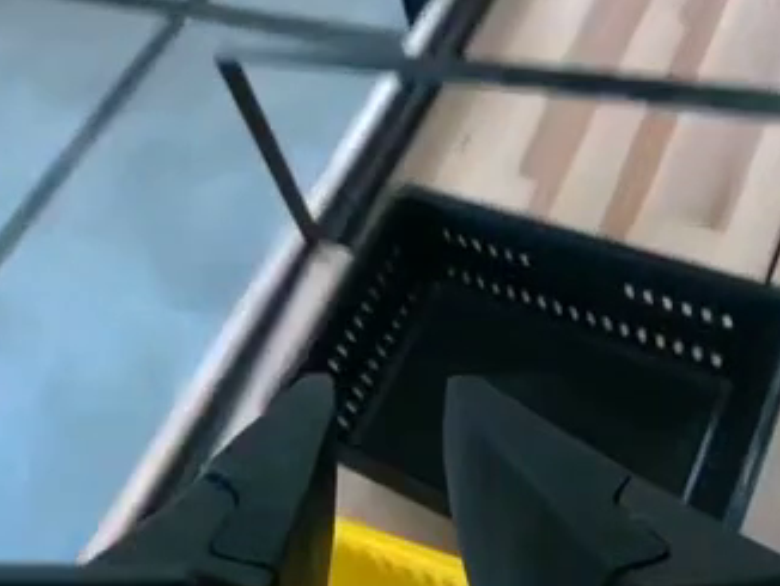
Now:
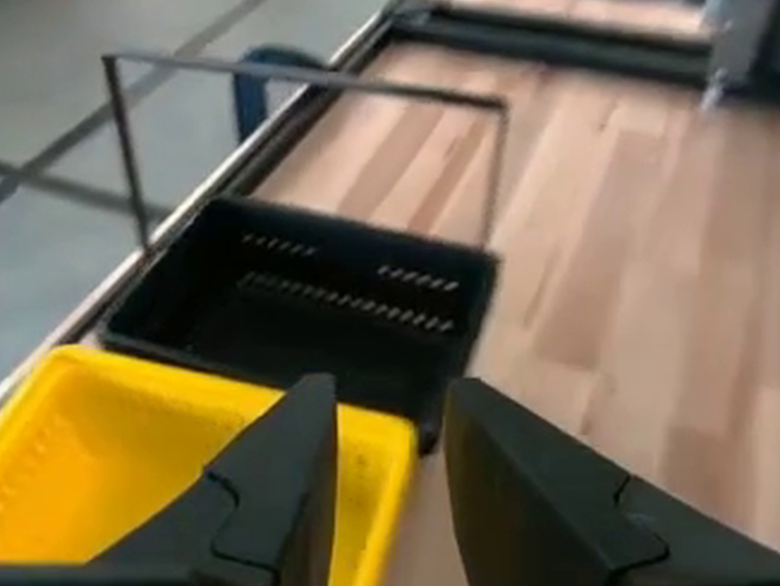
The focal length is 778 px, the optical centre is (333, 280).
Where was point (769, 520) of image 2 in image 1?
out of view
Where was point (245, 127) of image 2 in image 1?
out of view
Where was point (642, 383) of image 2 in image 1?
out of view
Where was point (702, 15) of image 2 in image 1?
out of view
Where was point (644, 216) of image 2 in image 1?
out of view
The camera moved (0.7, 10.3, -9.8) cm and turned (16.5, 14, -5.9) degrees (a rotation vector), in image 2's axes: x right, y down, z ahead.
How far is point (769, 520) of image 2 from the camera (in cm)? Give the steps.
Match in image 1: out of view, so can't triangulate
Depth by eye ~ 37.4 cm
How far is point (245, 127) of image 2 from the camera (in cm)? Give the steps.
Match in image 1: out of view, so can't triangulate
Depth by eye ~ 73.0 cm
